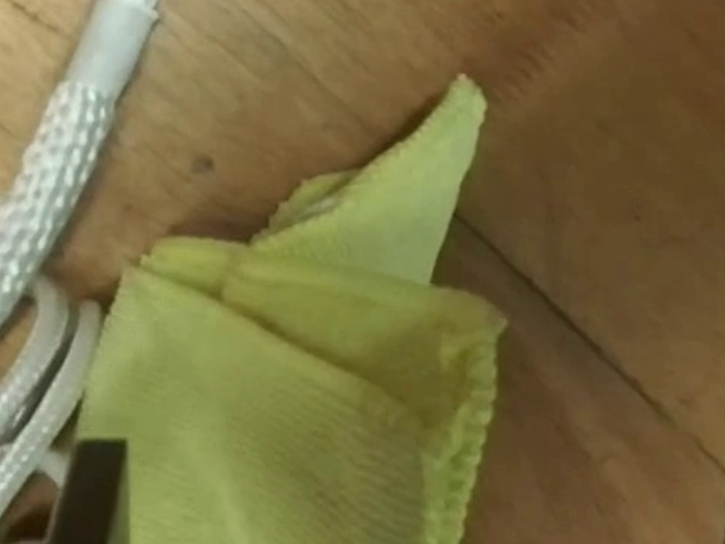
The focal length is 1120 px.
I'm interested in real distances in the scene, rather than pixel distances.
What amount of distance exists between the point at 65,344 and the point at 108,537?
12.0cm

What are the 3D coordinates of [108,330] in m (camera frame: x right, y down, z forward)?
(-0.053, 0.012, 0.229)

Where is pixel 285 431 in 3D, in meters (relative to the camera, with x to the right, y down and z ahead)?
(-0.013, 0.026, 0.185)

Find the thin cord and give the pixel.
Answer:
(2, 478)

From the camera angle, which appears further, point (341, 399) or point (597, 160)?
point (597, 160)

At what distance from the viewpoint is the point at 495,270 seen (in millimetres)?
283

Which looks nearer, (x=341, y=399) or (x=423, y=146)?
(x=341, y=399)

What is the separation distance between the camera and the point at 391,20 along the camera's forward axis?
0.887ft

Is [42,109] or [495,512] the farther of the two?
[495,512]

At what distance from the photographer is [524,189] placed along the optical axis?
0.282m

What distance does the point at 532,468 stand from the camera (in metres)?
0.290

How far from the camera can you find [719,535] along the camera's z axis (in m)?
0.303

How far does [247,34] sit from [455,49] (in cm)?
5.0

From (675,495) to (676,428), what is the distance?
18mm

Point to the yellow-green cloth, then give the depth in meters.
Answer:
[262,489], 0.185 meters

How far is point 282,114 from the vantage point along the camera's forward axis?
26.7 centimetres

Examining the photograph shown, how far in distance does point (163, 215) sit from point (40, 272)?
3.4cm

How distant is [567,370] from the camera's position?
289 millimetres

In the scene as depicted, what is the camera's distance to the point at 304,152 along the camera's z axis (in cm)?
26.9
